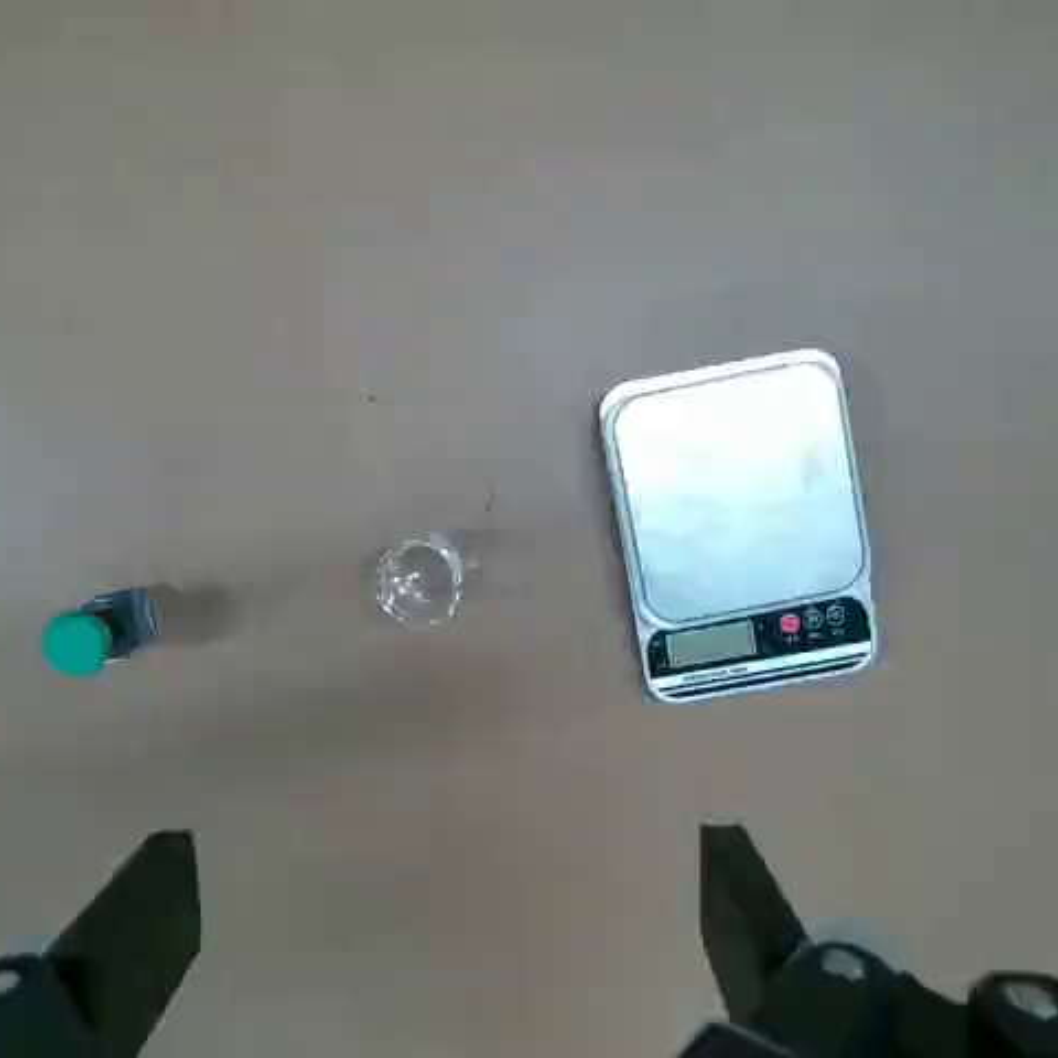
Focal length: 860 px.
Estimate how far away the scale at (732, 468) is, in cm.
53.9
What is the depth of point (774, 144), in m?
0.52
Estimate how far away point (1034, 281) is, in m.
0.52
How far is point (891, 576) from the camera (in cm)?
54.4
